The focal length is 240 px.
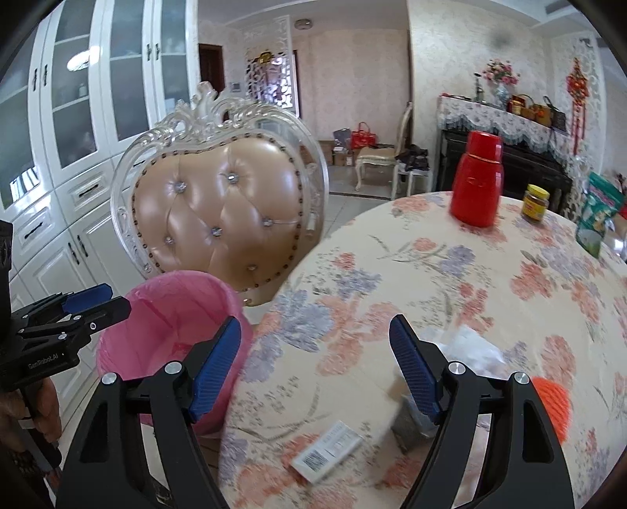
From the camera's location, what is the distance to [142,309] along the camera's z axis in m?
0.331

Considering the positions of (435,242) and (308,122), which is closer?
(435,242)

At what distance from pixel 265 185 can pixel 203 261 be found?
229 millimetres

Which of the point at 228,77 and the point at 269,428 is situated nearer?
the point at 269,428

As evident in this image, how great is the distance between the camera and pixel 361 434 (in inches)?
7.52

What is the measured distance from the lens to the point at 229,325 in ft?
0.342

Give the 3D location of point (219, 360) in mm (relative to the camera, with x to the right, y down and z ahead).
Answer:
(-39, 42, 87)

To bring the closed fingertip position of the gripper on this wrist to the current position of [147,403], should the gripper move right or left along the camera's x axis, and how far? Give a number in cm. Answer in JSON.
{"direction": "left", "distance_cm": 5.7}

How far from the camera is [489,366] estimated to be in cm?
14.0

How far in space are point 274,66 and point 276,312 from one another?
3400 mm

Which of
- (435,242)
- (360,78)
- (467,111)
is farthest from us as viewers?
(360,78)

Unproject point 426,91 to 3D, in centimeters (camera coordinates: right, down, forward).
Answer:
(115.2, -172.7, 185.0)

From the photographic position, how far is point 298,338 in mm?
297

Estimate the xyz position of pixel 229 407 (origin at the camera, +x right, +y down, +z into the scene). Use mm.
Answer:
(-96, 165, 221)

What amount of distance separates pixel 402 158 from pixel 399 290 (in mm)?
2228

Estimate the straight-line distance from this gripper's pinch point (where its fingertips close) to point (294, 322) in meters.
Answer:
0.200

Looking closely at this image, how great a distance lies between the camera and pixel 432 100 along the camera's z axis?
1.879 metres

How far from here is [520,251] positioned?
415 mm

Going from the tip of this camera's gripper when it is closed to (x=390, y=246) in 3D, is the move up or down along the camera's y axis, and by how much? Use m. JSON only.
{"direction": "up", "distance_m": 0.060}

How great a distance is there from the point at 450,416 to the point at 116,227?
66.1cm

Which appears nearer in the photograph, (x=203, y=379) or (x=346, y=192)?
(x=203, y=379)

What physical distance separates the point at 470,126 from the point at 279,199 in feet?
7.090

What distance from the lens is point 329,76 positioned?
3078 millimetres

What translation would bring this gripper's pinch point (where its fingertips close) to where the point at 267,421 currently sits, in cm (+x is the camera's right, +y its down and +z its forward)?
(-5.0, 13.3, 7.8)

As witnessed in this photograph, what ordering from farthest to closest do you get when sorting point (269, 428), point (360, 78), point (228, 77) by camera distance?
point (360, 78) → point (228, 77) → point (269, 428)

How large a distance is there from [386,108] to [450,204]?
344.4 cm

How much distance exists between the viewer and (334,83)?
314.5 centimetres
